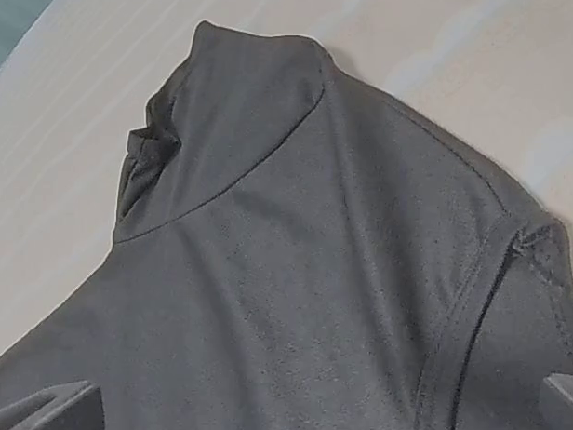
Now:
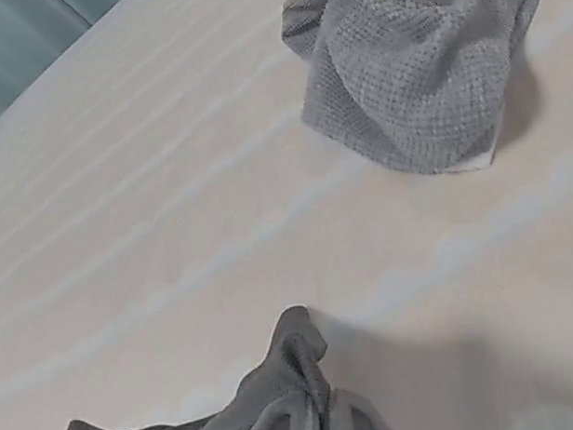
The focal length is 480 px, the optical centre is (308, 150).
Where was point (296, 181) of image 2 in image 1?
out of view
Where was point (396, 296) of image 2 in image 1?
[323, 30]
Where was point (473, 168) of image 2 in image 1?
out of view
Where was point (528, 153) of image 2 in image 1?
out of view
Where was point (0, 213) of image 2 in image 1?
[22, 119]
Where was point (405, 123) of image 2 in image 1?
out of view
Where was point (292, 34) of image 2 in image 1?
out of view
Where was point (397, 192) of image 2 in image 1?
out of view
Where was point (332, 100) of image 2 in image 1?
out of view
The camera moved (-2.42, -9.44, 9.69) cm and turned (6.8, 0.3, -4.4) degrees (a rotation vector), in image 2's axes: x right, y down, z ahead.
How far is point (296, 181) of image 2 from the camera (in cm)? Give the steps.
Match in image 1: out of view, so can't triangulate
Depth ≈ 26.7 cm
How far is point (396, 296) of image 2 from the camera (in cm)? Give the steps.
Match in image 1: (323, 30)
Lens distortion: small
Corrected for the turn = (323, 30) rotated by (-6.8, -0.3, 4.4) degrees = (327, 90)
Disparity in y = 90 - 296 = -206 px
Pixels from centre = 90 - 150 = -60 px
Depth = (focal length * move down - pixels from centre * move ahead) / disparity = (480 * (-9.44) - (-60) * 9.69) / (-206) = (-4531.2 - (-581.4)) / (-206) = -3949.8 / (-206) = 19.2 cm
